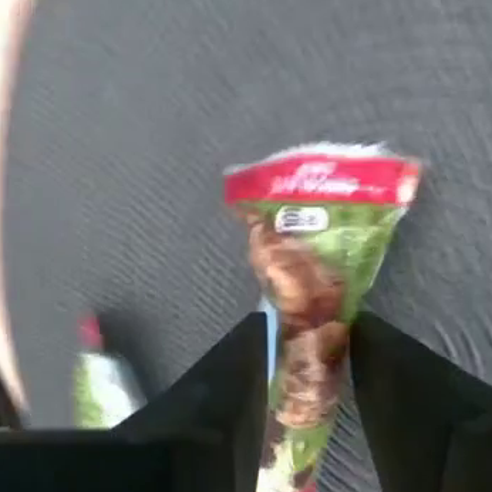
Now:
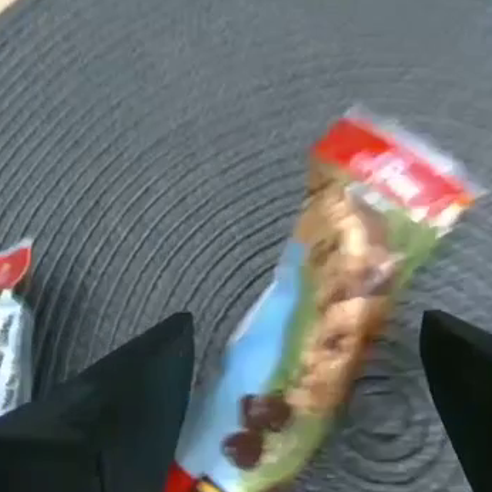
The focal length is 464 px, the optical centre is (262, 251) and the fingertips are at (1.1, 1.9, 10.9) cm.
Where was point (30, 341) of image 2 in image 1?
[133, 375]
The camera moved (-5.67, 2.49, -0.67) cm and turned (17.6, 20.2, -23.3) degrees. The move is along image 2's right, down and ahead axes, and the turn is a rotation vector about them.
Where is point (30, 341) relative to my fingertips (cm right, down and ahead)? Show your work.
Same point in image 1: (133, 375)
Lens distortion: small
Corrected for the turn = (133, 375) rotated by (-17.6, -20.2, 23.3) degrees = (-198, 464)
Shift in x = -198 - 30 = -228 px
Pixels from centre = -198 - 262 = -460 px
Depth = (focal length * move right - pixels from centre * move ahead) / shift = (464 * (-5.67) - (-460) * (-0.67)) / (-228) = (-2630.88 - 308.2) / (-228) = -2939.08 / (-228) = 12.9 cm
Right of the camera = (x - centre x) * depth / focal length = (30 - 262) * 12.9 / 464 = -6.5 cm
Down from the camera = (y - centre y) * depth / focal length = (341 - 251) * 12.9 / 464 = 2.5 cm
Offset = (right, down, depth) - fingertips = (-6.5, 2.5, 12.9) - (1.1, 1.9, 10.9) = (-7.6, 0.6, 2.0) cm
Between the fingers? no
